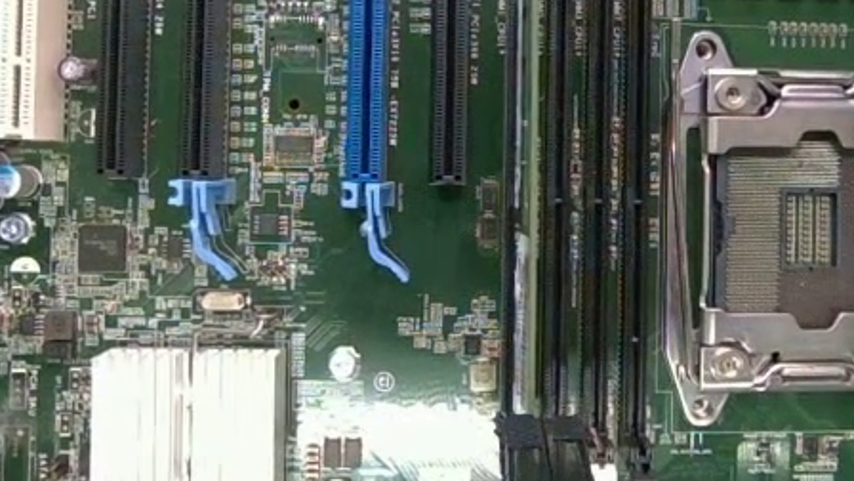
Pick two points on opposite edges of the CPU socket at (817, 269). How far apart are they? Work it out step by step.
Physical span ≈ 8.3 cm
Opposite edges: (817, 71), (817, 390)
Span in pixels = 390 - 71 = 319 px
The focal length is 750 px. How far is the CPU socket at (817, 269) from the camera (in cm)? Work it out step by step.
Distance from the camera = focal length · physical span / span in pixels = 750 · 8.3 / 319 = 19.5 cm
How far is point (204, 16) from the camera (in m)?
0.188
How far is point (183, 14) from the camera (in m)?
0.190
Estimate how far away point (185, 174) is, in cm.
18.4
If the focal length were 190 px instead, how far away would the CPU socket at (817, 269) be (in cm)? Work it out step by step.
Distance from the camera = focal length · physical span / span in pixels = 190 · 8.3 / 319 = 4.9 cm
